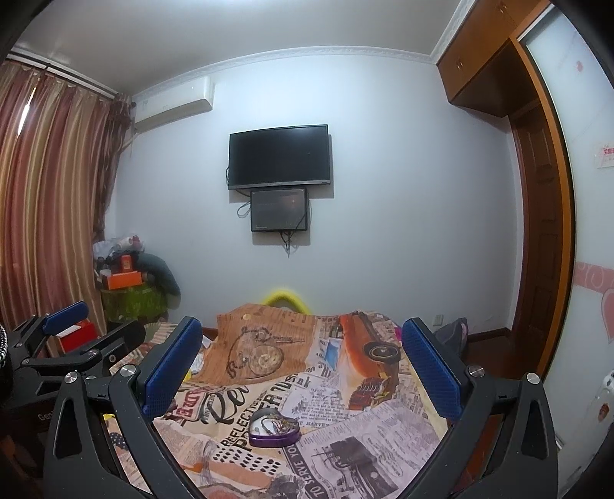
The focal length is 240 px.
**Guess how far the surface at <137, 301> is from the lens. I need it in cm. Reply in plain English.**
Looking through the camera, the surface at <137, 301> is about 143 centimetres away.

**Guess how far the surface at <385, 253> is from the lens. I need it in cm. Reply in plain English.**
Looking through the camera, the surface at <385, 253> is about 159 centimetres away.

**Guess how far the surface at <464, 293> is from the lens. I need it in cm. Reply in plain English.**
Looking through the camera, the surface at <464, 293> is about 155 centimetres away.

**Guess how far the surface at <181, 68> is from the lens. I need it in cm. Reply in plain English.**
Looking through the camera, the surface at <181, 68> is about 149 centimetres away.

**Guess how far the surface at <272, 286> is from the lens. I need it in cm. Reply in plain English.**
Looking through the camera, the surface at <272, 286> is about 171 centimetres away.

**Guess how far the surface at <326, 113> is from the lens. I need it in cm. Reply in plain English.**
Looking through the camera, the surface at <326, 113> is about 153 centimetres away.

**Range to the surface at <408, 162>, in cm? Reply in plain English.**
The depth at the surface at <408, 162> is 150 centimetres.

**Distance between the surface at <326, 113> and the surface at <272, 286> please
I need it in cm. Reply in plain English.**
The straight-line distance between the surface at <326, 113> and the surface at <272, 286> is 136 centimetres.

